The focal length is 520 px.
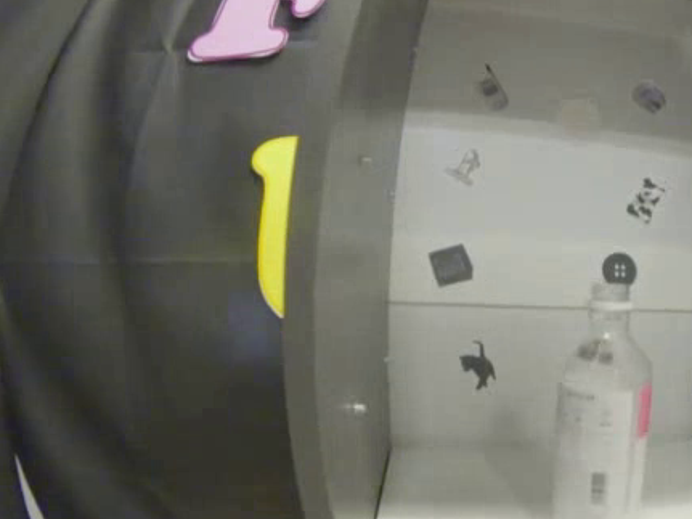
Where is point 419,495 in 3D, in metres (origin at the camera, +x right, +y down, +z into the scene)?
(0.047, 0.229, 0.402)

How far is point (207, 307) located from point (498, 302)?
0.443 metres

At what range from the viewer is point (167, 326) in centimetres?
76.5

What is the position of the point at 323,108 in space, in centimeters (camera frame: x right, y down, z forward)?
(-1.6, -8.0, 24.0)

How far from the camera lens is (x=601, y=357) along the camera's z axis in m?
0.282

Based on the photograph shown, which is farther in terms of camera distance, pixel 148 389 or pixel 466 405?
pixel 148 389

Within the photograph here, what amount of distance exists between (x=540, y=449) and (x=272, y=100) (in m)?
0.683

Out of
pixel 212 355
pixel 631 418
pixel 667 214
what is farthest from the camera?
pixel 212 355

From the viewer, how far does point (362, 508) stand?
320 mm

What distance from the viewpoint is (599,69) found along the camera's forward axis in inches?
19.91

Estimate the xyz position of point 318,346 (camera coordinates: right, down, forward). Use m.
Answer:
(-0.015, 0.046, 0.247)

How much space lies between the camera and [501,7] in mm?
530

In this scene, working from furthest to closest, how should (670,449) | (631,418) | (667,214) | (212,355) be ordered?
(212,355), (667,214), (670,449), (631,418)

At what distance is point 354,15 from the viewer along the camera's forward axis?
0.239 metres

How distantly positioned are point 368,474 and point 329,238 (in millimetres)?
220

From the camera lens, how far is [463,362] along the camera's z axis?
0.524 metres

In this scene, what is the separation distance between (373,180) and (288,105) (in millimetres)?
474

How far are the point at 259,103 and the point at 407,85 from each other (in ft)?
1.193

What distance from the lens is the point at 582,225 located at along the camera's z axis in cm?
50.3

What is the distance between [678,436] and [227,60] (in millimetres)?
941

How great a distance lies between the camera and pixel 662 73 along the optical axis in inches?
19.30

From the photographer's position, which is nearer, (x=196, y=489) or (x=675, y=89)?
(x=675, y=89)

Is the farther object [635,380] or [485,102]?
[485,102]
